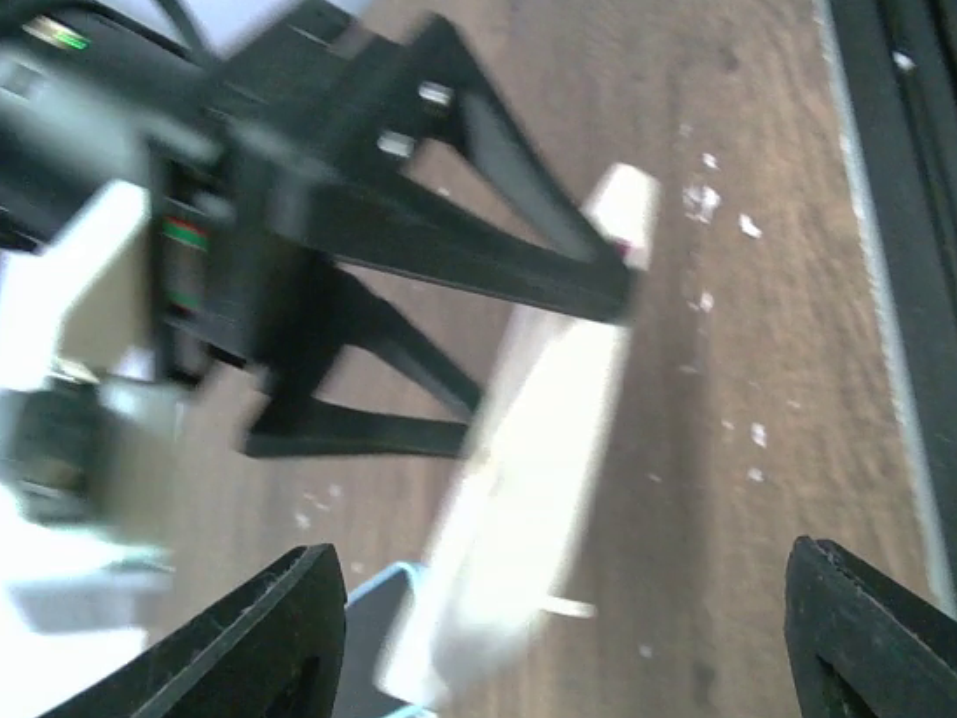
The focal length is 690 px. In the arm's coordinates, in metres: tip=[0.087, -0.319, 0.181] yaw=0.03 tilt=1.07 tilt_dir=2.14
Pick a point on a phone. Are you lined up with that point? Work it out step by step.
Phone: at (365, 713)
Spot straight below the gripper: (949, 609)
Error right in the picture ≈ -0.296 m
Error up in the picture ≈ -0.043 m
Picture right, in the arm's axes = (cos(yaw), sin(yaw)) = (cos(0.03), sin(0.03)) = (1.000, 0.030)
Picture up, in the arm's axes = (-sin(yaw), cos(yaw)) = (-0.030, 1.000)
Move = error right × picture right + error up × picture up = -0.296 × (1.000, 0.030) + (-0.043) × (-0.030, 1.000) = (-0.295, -0.052) m
New position = tip + move = (0.087, -0.319) + (-0.295, -0.052) = (-0.208, -0.371) m
Length of the move = √((-0.295)² + (-0.052)²) = 0.300 m
Lined up (within 0.02 m)? 0.300 ≥ 0.02, so no
